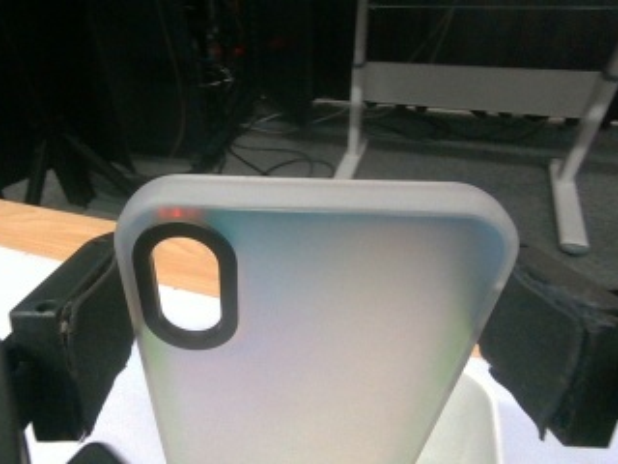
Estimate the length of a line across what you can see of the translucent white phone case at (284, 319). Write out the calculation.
True size ≈ 6.4 cm
Opposite edges: (132, 319), (487, 319)
Size in the image = 487 - 132 = 355 px
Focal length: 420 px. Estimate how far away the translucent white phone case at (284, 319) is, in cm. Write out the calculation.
Depth = focal length × true size / size in the image = 420 × 6.4 / 355 = 7.6 cm
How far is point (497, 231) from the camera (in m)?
0.065
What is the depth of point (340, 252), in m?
0.068
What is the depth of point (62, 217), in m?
0.563
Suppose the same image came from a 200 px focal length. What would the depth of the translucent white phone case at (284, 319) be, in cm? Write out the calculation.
Depth = focal length × true size / size in the image = 200 × 6.4 / 355 = 3.6 cm
